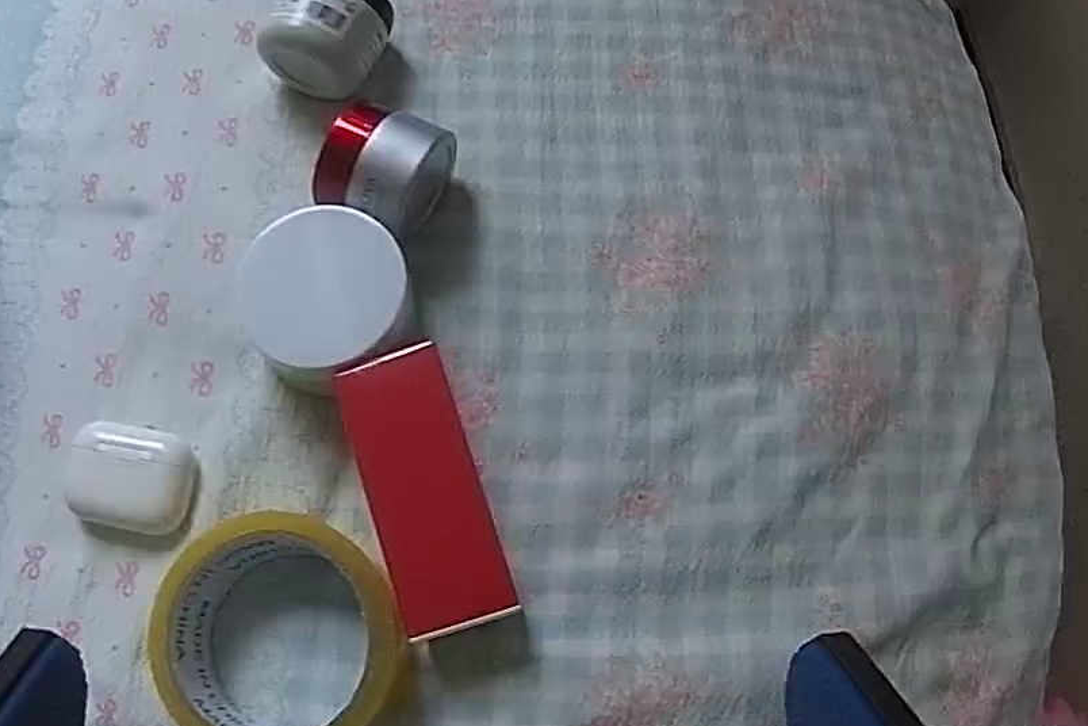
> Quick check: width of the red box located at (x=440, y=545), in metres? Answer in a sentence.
A grasp on the red box located at (x=440, y=545) requires a jaw opening of about 0.040 m.
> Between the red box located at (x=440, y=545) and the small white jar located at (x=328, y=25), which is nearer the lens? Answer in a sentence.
Of the small white jar located at (x=328, y=25) and the red box located at (x=440, y=545), the camera is closer to the red box.
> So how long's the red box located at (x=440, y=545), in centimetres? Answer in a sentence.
The physical length of the red box located at (x=440, y=545) comes to roughly 10.4 cm.
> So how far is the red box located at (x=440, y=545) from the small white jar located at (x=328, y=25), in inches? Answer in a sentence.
The estimated distance from the small white jar located at (x=328, y=25) to the red box located at (x=440, y=545) is 9.0 in.
